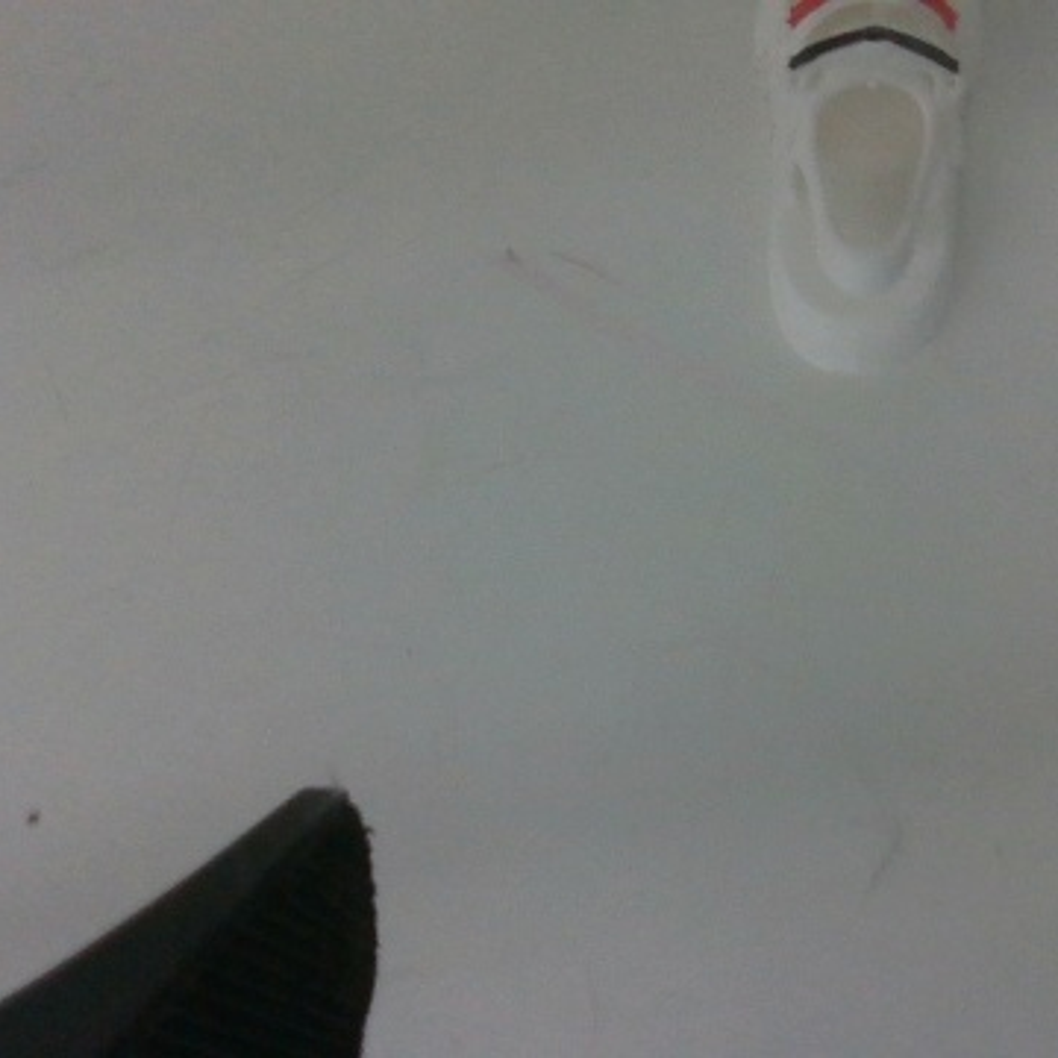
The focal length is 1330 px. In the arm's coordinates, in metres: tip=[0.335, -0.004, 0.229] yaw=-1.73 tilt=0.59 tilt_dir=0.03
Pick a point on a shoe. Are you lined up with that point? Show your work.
Shoe: at (871, 177)
Where the gripper would land: (835, 849)
Offset right in the image ≈ 0.012 m
Offset up in the image ≈ 0.174 m
Image right, in the arm's axes = (cos(yaw), sin(yaw)) = (cos(-1.73), sin(-1.73)) = (-0.159, -0.987)
Image up, in the arm's axes = (-sin(yaw), cos(yaw)) = (0.987, -0.159)
Move = offset right × image right + offset up × image up = 0.012 × (-0.159, -0.987) + 0.174 × (0.987, -0.159) = (0.170, -0.040) m
Goal = tip + move = (0.335, -0.004) + (0.170, -0.040) = (0.505, -0.044) m
Distance to move = √(0.170² + (-0.040)²) = 0.175 m
Lined up (within 0.02 m)? 0.175 ≥ 0.02, so no
